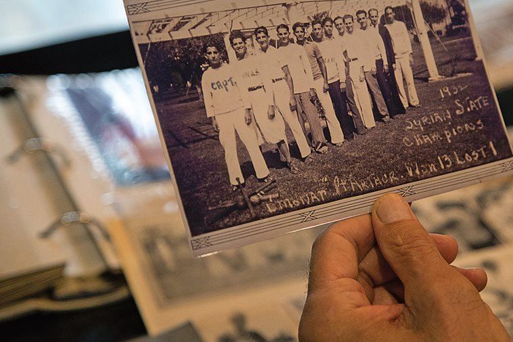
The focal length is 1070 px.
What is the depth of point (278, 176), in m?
0.558
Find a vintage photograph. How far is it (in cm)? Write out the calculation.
Position in the image: (319, 91)
Edge pixels: (157, 113), (484, 69)
Apparent size = sqrt((484 - 157)**2 + (113 - 69)**2) = 330 px
True size ~ 17.5 cm
Distance = focal length * true size / apparent size = 1070 * 17.5 / 330 = 56.7 cm
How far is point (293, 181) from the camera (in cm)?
55.8
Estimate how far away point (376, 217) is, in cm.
56.0
